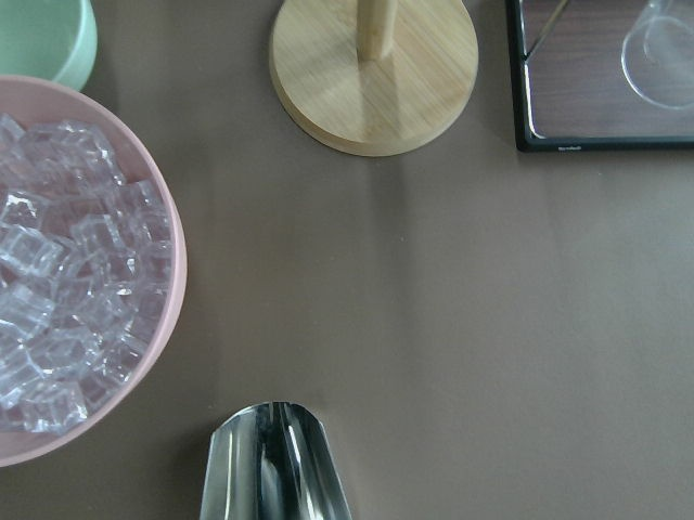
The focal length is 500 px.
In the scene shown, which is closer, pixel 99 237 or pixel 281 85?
pixel 99 237

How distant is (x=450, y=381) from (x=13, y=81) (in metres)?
0.317

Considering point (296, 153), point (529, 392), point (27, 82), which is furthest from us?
point (296, 153)

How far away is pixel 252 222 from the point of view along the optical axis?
1.168ft

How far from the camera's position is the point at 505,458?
333mm

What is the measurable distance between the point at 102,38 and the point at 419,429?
0.367 m

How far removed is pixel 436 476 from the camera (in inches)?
13.06

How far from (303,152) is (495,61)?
16.0 cm

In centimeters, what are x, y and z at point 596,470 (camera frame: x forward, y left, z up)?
(33.2, -16.5, -14.1)

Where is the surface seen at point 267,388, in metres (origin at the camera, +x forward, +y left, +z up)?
(0.339, 0.055, -0.088)

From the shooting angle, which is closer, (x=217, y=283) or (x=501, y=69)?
(x=217, y=283)

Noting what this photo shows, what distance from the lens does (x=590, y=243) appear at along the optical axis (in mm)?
355

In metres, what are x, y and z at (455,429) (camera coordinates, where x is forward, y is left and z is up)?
(0.336, -0.072, -0.115)

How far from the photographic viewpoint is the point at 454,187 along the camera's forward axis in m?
0.361

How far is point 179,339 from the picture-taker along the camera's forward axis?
0.344 m

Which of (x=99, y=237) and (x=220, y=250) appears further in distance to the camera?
(x=220, y=250)

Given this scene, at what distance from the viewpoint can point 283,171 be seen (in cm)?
36.2

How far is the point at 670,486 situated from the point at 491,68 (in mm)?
316

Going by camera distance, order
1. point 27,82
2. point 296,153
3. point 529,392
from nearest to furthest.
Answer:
point 27,82
point 529,392
point 296,153

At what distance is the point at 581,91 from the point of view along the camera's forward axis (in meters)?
0.365

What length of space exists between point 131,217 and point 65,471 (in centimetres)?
17.8

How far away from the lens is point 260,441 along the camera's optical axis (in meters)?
0.318

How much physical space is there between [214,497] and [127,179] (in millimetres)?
200
